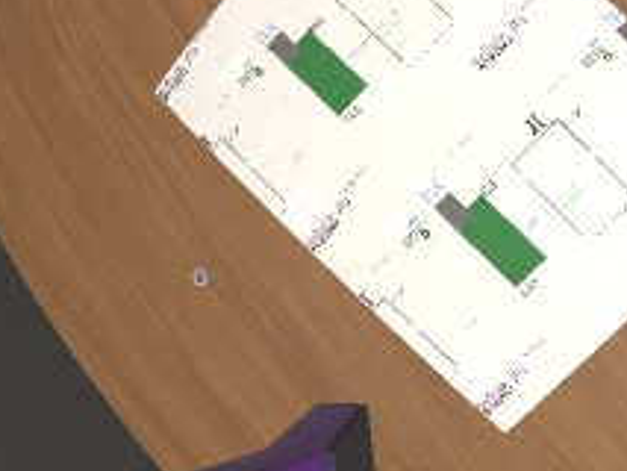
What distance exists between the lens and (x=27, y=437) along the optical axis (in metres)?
0.59

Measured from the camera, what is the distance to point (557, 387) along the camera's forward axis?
0.32 metres

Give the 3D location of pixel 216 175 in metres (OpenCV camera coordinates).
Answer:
(-0.059, -0.036, 0.374)

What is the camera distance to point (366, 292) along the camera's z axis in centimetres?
34.9

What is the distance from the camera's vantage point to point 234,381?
38.9cm

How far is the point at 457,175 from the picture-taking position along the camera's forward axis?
1.060ft

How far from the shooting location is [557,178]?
0.30m

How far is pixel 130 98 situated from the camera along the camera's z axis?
0.39 meters

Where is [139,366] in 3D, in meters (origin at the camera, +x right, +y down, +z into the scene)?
(-0.122, 0.082, 0.414)

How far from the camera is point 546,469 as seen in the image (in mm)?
325

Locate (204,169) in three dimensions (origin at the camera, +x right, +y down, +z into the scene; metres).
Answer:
(-0.067, -0.040, 0.377)

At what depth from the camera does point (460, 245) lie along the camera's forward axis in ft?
1.07
